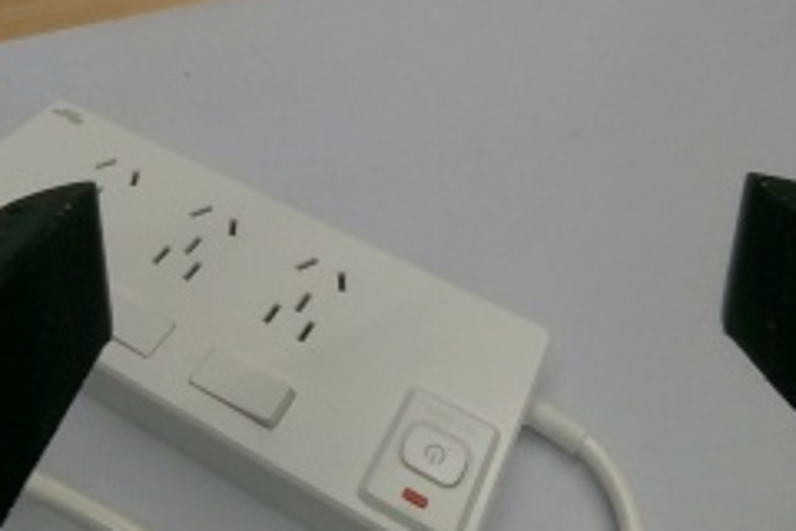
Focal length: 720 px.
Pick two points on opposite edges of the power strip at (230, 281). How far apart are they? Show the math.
Physical span ≈ 8.8 cm
Edges: (158, 433), (269, 200)
Apparent span = √((269 - 158)² + (433 - 200)²) = 258 px
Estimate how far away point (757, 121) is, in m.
0.37
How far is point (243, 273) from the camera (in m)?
0.24
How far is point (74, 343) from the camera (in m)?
0.09
